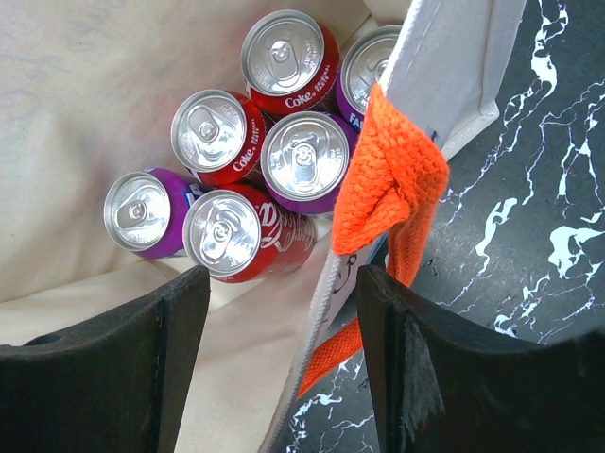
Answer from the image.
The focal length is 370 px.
closer: the spot at (233, 151) or the orange handle near (388, 189): orange handle near (388, 189)
the spot at (449, 413) depth (from camera) (cm): 6.6
range the orange handle near (388, 189) to the spot at (406, 427) (cm): 5.8
farther one between the spot at (465, 70) and the spot at (288, 14): spot at (288, 14)
